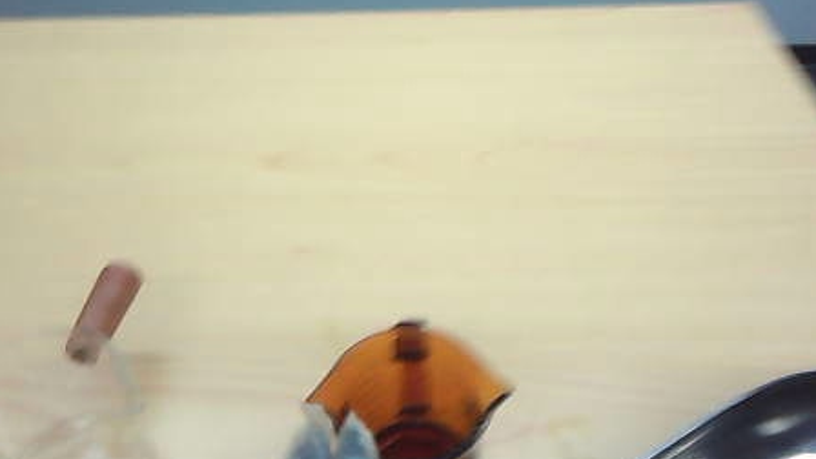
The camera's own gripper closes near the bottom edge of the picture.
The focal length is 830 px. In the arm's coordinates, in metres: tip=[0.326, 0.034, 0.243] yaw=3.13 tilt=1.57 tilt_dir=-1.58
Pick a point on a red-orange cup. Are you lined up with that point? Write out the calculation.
Red-orange cup: pixel (412, 423)
Spot straight below the gripper: below the image
Error right in the image ≈ -0.005 m
Error up in the image ≈ 0.159 m
Image right, in the arm's axes = (cos(yaw), sin(yaw)) = (cos(3.13), sin(3.13)) = (-1.000, 0.012)
Image up, in the arm's axes = (-sin(yaw), cos(yaw)) = (-0.012, -1.000)
Move = error right · image right + error up · image up = -0.005 · (-1.000, 0.012) + 0.159 · (-0.012, -1.000) = (0.003, -0.159) m
New position = tip + move = (0.326, 0.034) + (0.003, -0.159) = (0.329, -0.125) m
Distance to move = √(0.003² + (-0.159)²) = 0.159 m
Lined up (within 0.02 m)? 0.159 ≥ 0.02, so no
